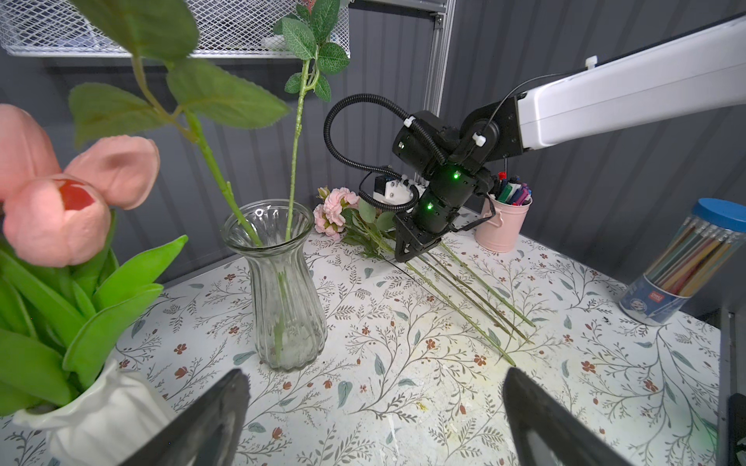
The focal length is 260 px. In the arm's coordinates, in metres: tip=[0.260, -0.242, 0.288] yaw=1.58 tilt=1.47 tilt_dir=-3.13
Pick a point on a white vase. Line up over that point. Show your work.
White vase: at (110, 421)
Where the gripper would land: below the image
Error right in the image ≈ -0.191 m
Error up in the image ≈ 0.036 m
Image right, in the arm's axes = (cos(yaw), sin(yaw)) = (cos(1.58), sin(1.58)) = (-0.009, 1.000)
Image up, in the arm's axes = (-sin(yaw), cos(yaw)) = (-1.000, -0.009)
Move = error right · image right + error up · image up = -0.191 · (-0.009, 1.000) + 0.036 · (-1.000, -0.009) = (-0.034, -0.191) m
New position = tip + move = (0.260, -0.242) + (-0.034, -0.191) = (0.226, -0.433) m
Distance to move = √((-0.034)² + (-0.191)²) = 0.194 m
Lined up before moving (within 0.02 m)? 0.194 ≥ 0.02, so no
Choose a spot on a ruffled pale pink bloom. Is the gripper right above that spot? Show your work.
Ruffled pale pink bloom: at (122, 178)
Where the gripper would land: below the image
Error right in the image ≈ -0.142 m
Error up in the image ≈ 0.085 m
Image right, in the arm's axes = (cos(yaw), sin(yaw)) = (cos(1.58), sin(1.58)) = (-0.009, 1.000)
Image up, in the arm's axes = (-sin(yaw), cos(yaw)) = (-1.000, -0.009)
Move = error right · image right + error up · image up = -0.142 · (-0.009, 1.000) + 0.085 · (-1.000, -0.009) = (-0.084, -0.143) m
New position = tip + move = (0.260, -0.242) + (-0.084, -0.143) = (0.176, -0.385) m
Distance to move = √((-0.084)² + (-0.143)²) = 0.166 m
Lined up (within 0.02 m)? 0.166 ≥ 0.02, so no
